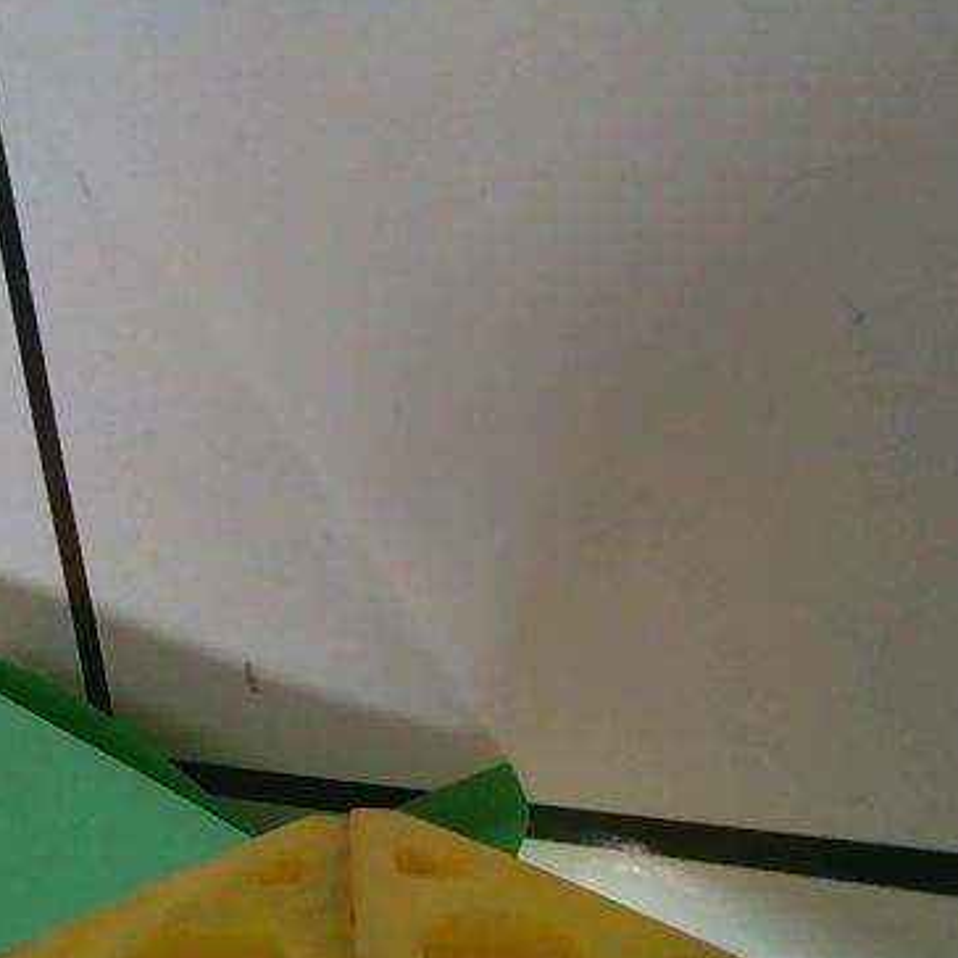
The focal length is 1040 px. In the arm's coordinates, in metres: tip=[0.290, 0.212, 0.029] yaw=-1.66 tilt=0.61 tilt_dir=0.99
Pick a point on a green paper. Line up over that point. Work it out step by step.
Green paper: pixel (480, 806)
Where the gripper would land: (438, 788)
Gap right in the image ≈ 0.005 m
Gap up in the image ≈ 0.000 m
Image right, in the arm's axes = (cos(yaw), sin(yaw)) = (cos(-1.66), sin(-1.66)) = (-0.089, -0.996)
Image up, in the arm's axes = (-sin(yaw), cos(yaw)) = (0.996, -0.089)
Move = gap right · image right + gap up · image up = 0.005 · (-0.089, -0.996) + 0.000 · (0.996, -0.089) = (0.000, -0.005) m
Target = tip + move = (0.290, 0.212) + (0.000, -0.005) = (0.290, 0.207) m
Length of the move = √(0.000² + (-0.005)²) = 0.005 m
Lined up already (within 0.02 m)? 0.005 < 0.02, so yes
